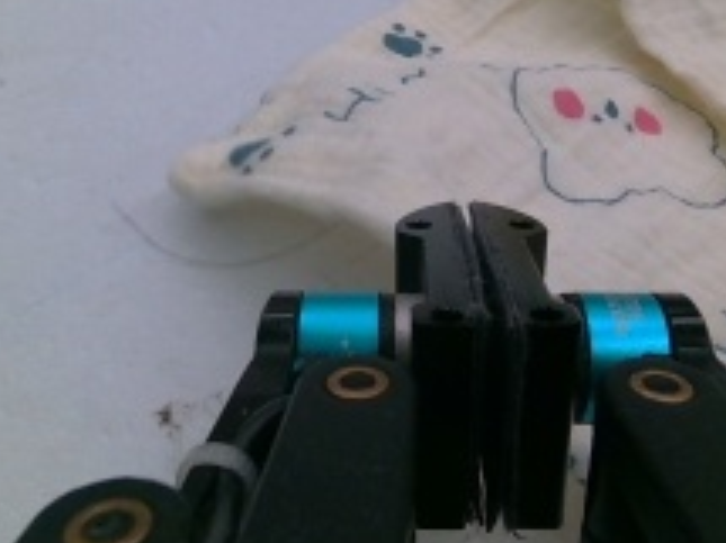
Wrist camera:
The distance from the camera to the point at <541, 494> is 8.1cm.
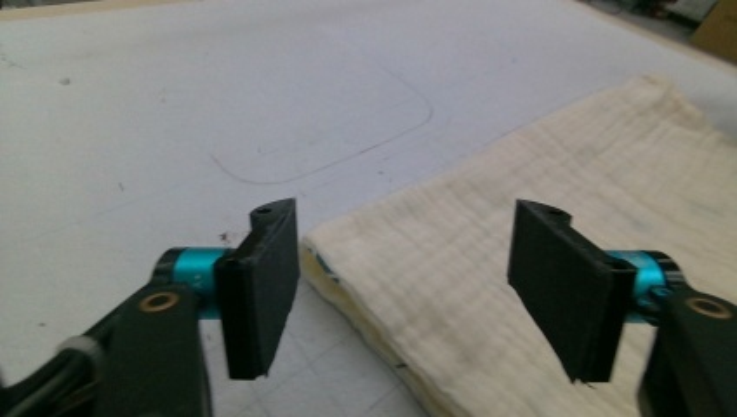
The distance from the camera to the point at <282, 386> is 12.1cm.
